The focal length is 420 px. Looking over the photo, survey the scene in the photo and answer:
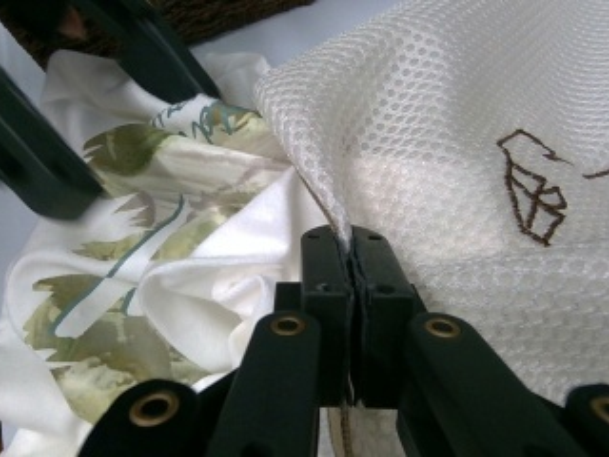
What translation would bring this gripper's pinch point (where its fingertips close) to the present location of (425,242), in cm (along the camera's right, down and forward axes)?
(4.0, -0.1, 5.1)

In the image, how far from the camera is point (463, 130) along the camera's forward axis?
0.181 m

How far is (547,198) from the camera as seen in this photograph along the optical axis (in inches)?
7.51

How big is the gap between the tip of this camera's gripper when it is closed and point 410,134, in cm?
8.5

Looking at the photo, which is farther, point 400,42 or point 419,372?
point 400,42

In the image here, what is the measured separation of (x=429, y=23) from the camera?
178mm

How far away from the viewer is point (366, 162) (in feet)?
0.547

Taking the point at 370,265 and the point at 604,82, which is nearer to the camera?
the point at 370,265

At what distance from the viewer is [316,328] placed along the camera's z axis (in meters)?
0.069

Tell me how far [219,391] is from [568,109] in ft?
0.750

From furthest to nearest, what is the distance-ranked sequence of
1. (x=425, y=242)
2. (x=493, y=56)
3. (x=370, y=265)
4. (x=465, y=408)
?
(x=493, y=56) > (x=425, y=242) > (x=370, y=265) > (x=465, y=408)

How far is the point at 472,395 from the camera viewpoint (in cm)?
5.5

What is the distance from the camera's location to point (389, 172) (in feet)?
0.550

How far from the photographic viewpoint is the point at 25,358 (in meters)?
0.207

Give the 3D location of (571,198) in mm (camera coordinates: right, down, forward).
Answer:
(126, -14, 195)

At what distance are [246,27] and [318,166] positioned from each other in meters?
0.229

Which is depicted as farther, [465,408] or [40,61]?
[40,61]

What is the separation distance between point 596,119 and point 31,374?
1.036ft

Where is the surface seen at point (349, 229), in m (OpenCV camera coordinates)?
(0.012, 0.000, 0.112)

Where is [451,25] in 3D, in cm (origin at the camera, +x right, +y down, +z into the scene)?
(6.5, -9.0, 18.3)

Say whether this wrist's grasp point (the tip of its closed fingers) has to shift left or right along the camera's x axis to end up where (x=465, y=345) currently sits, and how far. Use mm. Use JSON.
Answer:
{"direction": "right", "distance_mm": 18}

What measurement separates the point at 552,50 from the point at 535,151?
0.059m

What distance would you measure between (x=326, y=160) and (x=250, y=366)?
0.084 metres

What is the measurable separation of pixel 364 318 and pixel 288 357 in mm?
21

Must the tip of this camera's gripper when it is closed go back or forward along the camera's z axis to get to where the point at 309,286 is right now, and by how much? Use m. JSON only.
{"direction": "back", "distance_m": 0.033}

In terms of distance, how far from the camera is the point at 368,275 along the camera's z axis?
0.083 m

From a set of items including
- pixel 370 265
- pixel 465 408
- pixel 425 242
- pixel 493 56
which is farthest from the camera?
pixel 493 56
